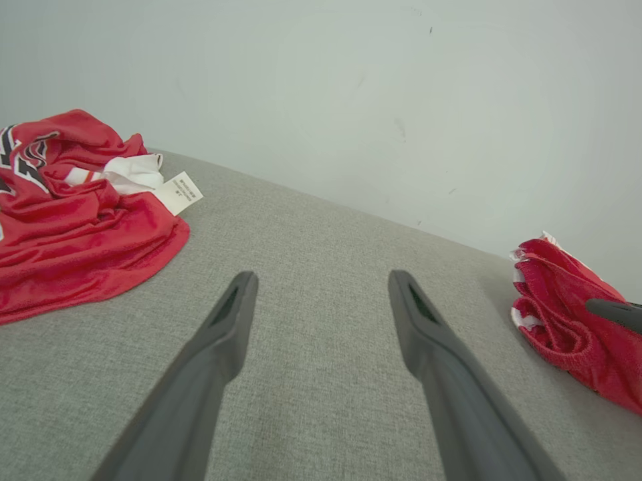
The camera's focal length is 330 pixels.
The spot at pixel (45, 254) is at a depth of 18.0 cm.
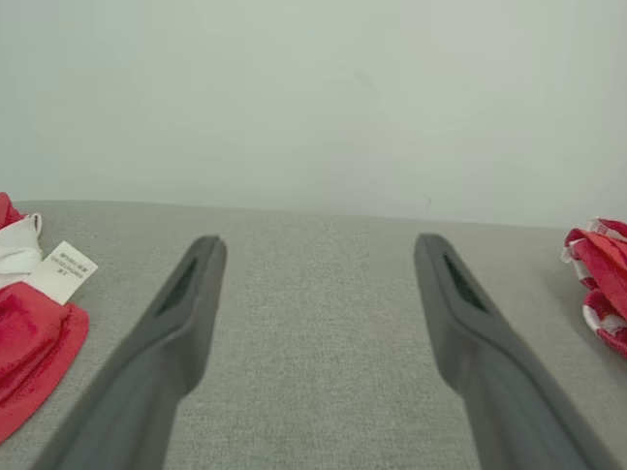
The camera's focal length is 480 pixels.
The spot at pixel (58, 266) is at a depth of 27.6 cm.
